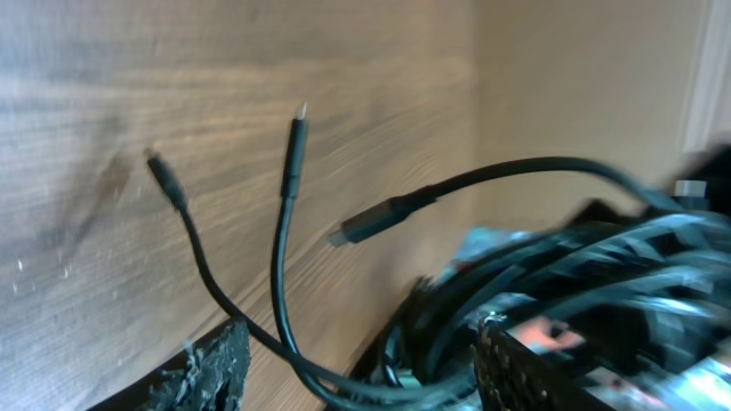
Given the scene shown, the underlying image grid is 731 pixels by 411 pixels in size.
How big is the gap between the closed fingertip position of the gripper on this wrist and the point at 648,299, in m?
0.157

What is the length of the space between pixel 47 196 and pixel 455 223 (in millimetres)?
748

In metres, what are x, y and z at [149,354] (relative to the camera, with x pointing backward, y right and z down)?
(-0.233, -0.138, 0.094)

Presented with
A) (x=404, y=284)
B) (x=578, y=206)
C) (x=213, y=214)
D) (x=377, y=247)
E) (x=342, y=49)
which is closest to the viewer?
(x=213, y=214)

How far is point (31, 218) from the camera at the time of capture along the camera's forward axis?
0.176 m

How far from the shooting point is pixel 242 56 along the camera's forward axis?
27.9cm

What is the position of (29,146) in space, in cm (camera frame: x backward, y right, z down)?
(-17.3, -15.9, -2.8)

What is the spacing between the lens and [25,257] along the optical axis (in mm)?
175

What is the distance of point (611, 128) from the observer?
79.9 cm

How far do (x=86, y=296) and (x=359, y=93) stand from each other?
0.327m

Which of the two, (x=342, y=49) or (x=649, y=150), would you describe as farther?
(x=649, y=150)

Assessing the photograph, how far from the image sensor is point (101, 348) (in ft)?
0.681

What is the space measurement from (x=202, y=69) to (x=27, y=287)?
0.523 feet

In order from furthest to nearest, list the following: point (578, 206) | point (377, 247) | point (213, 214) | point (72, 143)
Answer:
point (578, 206) → point (377, 247) → point (213, 214) → point (72, 143)

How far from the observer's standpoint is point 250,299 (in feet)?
1.006

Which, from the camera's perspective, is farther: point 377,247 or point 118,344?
point 377,247

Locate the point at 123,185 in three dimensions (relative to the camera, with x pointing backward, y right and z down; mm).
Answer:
(-212, -139, -12)

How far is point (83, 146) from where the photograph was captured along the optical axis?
192mm

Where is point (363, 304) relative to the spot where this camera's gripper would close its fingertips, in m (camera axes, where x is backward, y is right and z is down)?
(-0.387, -0.003, 0.094)

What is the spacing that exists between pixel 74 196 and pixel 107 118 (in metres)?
0.046

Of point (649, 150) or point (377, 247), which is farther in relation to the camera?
point (649, 150)

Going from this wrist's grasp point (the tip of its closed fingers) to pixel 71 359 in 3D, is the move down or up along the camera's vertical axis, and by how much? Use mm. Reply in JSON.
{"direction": "down", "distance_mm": 48}

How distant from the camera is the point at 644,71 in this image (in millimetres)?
741

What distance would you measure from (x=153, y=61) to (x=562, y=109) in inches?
33.22

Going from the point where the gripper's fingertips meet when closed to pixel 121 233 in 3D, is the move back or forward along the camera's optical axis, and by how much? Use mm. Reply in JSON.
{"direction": "forward", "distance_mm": 117}

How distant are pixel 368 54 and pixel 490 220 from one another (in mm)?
697

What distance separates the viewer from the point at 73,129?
188mm
